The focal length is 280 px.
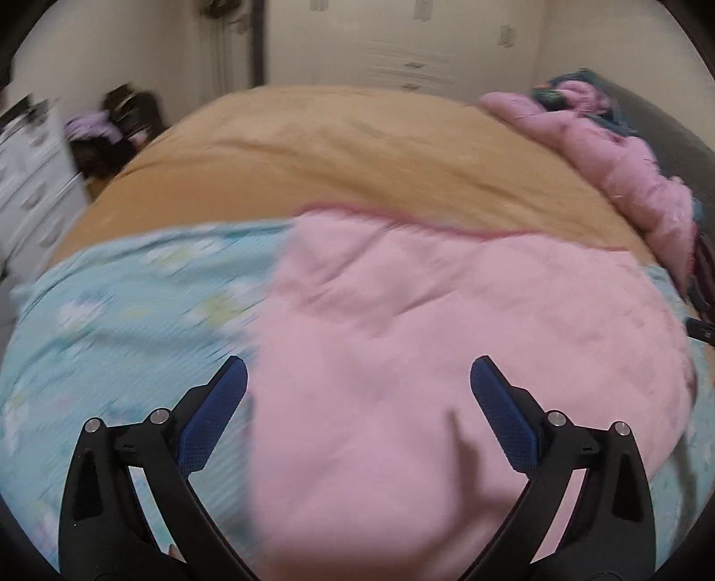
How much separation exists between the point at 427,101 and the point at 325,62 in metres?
1.171

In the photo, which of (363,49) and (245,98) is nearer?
(245,98)

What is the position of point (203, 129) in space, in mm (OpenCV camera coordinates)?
(-433, -438, 595)

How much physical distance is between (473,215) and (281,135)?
0.459 meters

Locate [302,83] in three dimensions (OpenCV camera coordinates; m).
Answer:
(-0.437, -1.616, 1.736)

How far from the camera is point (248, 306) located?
249 mm

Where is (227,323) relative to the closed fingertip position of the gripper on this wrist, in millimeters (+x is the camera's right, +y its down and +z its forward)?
(-120, 0, 103)

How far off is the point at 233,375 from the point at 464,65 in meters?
2.627

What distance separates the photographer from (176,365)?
0.199 metres

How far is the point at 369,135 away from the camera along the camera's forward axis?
0.587 meters

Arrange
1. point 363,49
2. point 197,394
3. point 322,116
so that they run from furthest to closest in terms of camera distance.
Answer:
point 363,49, point 322,116, point 197,394

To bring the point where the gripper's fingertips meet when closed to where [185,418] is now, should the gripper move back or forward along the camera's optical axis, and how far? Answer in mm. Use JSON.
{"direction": "back", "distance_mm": 69}

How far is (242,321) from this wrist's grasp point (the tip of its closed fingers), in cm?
15.1

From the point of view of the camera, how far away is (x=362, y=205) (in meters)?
0.372

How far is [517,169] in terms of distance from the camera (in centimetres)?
59.4

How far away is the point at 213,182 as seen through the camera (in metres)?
0.394

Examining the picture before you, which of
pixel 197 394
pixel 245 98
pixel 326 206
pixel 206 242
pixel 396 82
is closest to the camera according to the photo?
pixel 197 394

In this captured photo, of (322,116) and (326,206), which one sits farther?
(322,116)

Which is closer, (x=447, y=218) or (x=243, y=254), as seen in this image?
(x=243, y=254)

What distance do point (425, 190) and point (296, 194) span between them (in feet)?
0.675

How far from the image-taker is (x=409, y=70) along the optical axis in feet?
5.604

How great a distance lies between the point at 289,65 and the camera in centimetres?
159.8

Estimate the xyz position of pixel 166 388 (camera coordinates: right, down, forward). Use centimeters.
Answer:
(-16.4, 8.9, 18.4)

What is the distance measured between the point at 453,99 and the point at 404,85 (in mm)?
468

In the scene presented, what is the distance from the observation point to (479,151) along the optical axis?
62.6 cm

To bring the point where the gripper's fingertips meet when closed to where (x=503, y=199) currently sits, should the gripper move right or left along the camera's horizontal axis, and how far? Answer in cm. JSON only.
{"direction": "right", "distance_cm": 27.4}

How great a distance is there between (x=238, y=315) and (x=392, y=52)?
233.0 cm
